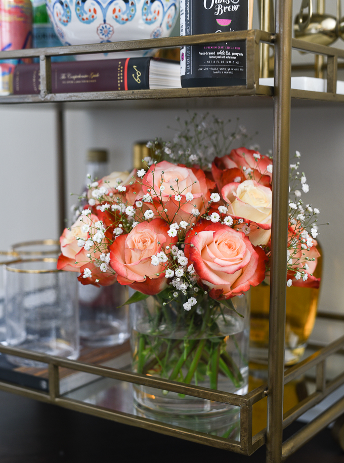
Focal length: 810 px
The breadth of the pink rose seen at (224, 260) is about 3 inches.
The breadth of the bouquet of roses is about 10 inches.
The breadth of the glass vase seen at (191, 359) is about 5 inches.
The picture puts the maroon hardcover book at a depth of 33 inches.
